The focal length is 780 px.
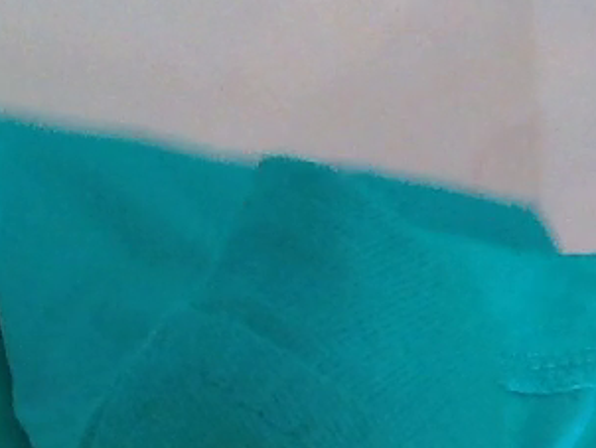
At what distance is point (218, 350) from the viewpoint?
0.062 m

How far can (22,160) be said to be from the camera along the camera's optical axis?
22.5 cm

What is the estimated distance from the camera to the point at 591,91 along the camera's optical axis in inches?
17.08

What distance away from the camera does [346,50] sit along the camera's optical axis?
0.330 m

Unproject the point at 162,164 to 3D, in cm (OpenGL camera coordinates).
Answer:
(-4.1, 1.8, -25.0)

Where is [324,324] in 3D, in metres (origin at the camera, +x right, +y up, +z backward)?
(0.002, -0.008, -0.064)

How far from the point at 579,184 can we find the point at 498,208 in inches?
2.92

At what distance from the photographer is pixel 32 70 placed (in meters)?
0.248

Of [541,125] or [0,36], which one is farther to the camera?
[541,125]

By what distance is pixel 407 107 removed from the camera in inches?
13.27

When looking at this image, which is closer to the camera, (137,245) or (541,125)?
(137,245)

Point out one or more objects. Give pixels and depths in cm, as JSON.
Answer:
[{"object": "cloth", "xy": [364, 433], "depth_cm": 5.9}]

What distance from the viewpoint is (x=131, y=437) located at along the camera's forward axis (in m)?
0.063

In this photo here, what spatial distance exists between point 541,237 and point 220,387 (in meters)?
0.310

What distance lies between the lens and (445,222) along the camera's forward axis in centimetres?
31.5

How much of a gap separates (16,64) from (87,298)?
0.081 m

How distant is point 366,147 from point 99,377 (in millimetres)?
156

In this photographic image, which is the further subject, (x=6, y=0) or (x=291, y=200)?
(x=6, y=0)
